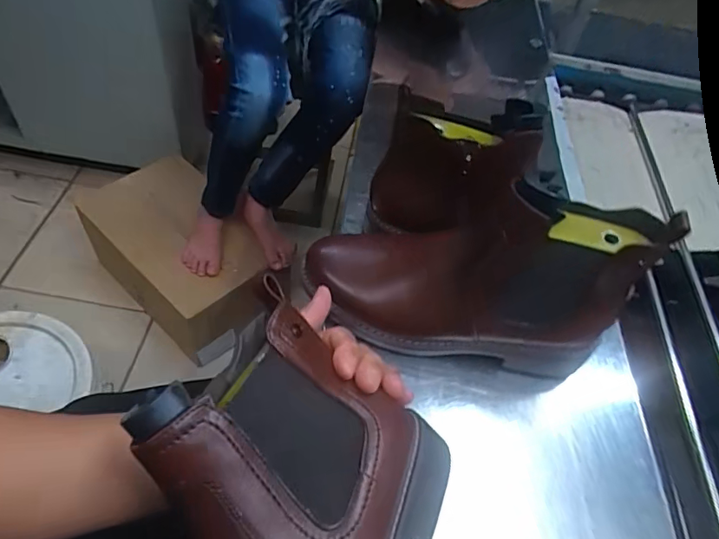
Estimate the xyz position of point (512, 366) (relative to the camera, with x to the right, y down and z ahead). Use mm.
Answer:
(140, 89, 465)

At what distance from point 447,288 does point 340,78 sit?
1.955 ft

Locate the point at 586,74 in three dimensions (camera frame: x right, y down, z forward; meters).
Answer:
(0.408, -0.351, 0.908)

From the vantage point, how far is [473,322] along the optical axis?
1.430ft

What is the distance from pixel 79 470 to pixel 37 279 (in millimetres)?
1192

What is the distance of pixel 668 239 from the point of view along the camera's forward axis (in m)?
0.36

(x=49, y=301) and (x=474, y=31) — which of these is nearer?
(x=474, y=31)

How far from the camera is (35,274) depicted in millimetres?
1302

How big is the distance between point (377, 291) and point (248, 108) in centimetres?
55.1

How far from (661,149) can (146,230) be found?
112.1cm

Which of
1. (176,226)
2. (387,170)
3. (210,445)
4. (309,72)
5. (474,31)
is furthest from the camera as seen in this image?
(176,226)

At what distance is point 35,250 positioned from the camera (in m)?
1.33

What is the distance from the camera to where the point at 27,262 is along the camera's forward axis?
51.59 inches

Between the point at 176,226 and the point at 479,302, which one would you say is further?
the point at 176,226

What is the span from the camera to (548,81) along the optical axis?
80.7cm

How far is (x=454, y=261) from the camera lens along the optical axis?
1.429 feet

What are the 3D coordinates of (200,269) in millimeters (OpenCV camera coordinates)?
(-360, -1, 1147)

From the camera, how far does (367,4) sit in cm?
106.5

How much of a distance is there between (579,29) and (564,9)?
0.06 metres

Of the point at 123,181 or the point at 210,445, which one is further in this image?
the point at 123,181

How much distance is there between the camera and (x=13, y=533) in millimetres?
292

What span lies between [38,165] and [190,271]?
29.70 inches

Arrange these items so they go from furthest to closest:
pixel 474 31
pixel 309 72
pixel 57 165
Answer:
pixel 57 165, pixel 309 72, pixel 474 31
